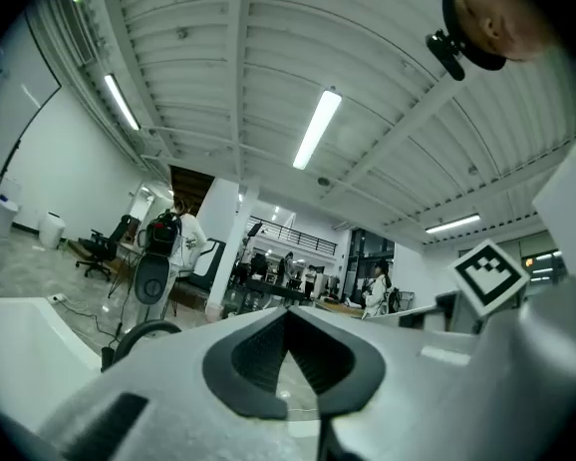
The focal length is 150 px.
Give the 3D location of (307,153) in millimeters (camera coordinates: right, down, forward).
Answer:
(254, -1001, 1830)

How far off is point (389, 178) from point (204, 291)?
3850 millimetres

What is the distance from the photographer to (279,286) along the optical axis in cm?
234.6

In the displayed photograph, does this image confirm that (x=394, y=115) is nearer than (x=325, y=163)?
Yes

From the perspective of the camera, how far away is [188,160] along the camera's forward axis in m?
2.79

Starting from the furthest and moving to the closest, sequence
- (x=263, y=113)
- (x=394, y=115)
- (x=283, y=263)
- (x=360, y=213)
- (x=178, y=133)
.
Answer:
(x=283, y=263)
(x=360, y=213)
(x=178, y=133)
(x=263, y=113)
(x=394, y=115)

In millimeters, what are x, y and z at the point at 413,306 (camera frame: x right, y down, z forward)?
(3857, 2308, 3561)

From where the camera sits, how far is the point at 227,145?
7.850ft

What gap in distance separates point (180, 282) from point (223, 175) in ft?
7.73

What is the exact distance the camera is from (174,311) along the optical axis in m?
1.70

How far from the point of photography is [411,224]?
2960mm

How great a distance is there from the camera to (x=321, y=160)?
7.490 ft

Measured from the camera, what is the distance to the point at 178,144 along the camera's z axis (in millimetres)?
2507

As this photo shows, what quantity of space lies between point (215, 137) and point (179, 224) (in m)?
1.63

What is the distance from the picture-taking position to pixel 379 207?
3.01 m

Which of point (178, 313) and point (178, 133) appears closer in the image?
point (178, 313)

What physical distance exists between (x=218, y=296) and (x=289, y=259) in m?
2.50

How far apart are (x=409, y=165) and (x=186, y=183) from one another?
468.4 cm

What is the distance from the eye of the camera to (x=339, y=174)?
97.15 inches

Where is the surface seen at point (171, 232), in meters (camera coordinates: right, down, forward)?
(-1.052, 0.017, 1.162)

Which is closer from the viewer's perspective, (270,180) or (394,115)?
(394,115)

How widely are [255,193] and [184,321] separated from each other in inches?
100.13

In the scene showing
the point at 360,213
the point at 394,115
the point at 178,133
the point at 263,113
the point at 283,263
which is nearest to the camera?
the point at 394,115
